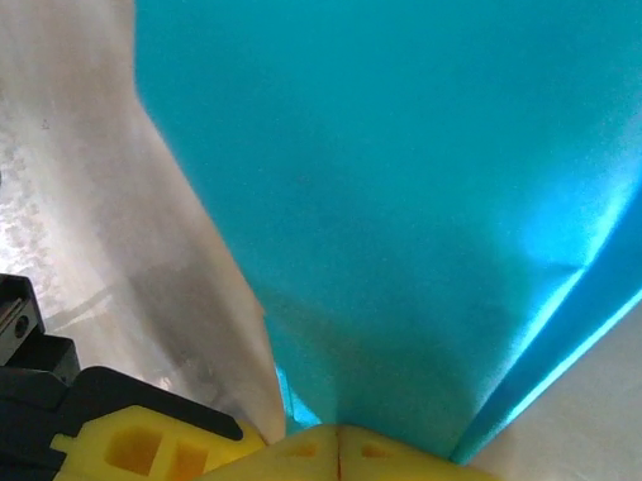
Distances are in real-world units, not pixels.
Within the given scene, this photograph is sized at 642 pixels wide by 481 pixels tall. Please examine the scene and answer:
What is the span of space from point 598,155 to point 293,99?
0.146ft

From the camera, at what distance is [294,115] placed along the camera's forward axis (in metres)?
0.077

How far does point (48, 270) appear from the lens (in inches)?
9.53

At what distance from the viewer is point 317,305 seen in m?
0.085

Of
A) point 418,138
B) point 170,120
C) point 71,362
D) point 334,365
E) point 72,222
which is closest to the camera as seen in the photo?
point 418,138

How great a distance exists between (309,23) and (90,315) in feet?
0.589

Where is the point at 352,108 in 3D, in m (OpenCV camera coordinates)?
(0.004, -0.018, 0.068)

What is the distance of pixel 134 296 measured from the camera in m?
0.159

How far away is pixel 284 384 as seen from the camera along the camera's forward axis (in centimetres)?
10.4

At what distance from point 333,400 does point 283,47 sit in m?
0.060

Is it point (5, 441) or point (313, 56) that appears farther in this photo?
point (5, 441)

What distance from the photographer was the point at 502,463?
0.218 ft

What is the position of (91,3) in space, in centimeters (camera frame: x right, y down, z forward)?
(-5.3, -5.4, 11.7)

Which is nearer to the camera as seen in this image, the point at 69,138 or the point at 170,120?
the point at 170,120

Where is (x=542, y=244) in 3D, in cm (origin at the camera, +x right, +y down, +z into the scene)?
(2.4, 0.0, 5.3)

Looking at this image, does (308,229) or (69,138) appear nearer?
(308,229)

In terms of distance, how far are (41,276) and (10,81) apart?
11.3cm

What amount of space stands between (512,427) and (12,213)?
0.911 feet

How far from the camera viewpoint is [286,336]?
9.7 cm

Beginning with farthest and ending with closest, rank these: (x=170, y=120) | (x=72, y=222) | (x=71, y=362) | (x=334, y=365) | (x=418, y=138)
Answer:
(x=72, y=222)
(x=71, y=362)
(x=170, y=120)
(x=334, y=365)
(x=418, y=138)

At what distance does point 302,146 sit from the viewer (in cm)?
7.8

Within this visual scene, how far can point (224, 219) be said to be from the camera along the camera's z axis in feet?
0.333

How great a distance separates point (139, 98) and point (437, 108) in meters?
0.079
